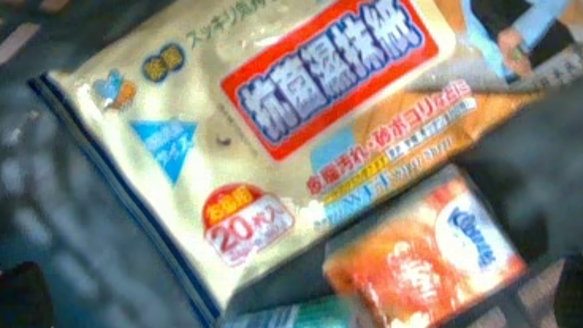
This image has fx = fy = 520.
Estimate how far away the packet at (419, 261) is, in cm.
22.8
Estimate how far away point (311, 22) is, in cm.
20.6
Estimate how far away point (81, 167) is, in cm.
25.8
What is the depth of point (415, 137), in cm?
21.6
